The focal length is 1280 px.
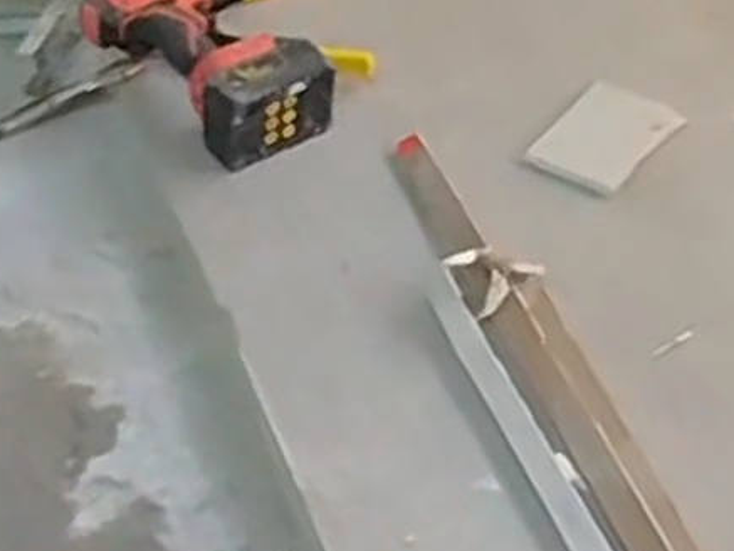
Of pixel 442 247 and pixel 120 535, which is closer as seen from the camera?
pixel 120 535

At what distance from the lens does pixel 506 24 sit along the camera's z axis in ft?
4.057

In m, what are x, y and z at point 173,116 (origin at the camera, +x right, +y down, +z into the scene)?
(-0.175, -0.144, 1.154)

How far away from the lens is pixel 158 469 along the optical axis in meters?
0.890

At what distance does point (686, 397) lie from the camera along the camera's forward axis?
0.909 m

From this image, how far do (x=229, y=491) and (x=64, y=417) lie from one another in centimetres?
14.3

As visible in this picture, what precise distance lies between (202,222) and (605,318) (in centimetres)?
32.3

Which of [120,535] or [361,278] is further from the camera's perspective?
[361,278]

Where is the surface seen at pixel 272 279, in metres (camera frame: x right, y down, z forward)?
(-0.072, 0.003, 0.979)

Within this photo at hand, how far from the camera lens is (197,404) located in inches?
36.41

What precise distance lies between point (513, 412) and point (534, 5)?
1.718 feet

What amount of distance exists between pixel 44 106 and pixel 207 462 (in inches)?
17.61

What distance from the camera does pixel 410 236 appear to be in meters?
1.017

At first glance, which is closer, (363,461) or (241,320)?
(363,461)

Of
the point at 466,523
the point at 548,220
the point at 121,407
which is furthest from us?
the point at 548,220

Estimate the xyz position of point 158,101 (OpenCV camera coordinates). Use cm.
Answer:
(-19.1, -16.0, 117.1)

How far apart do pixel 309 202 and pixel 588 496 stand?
346 millimetres

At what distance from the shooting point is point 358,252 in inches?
39.55

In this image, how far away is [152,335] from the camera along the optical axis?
38.77 inches

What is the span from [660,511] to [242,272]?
358mm

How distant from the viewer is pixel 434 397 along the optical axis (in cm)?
90.1

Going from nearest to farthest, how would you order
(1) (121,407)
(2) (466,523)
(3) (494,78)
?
1. (2) (466,523)
2. (1) (121,407)
3. (3) (494,78)

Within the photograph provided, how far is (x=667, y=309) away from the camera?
0.964m
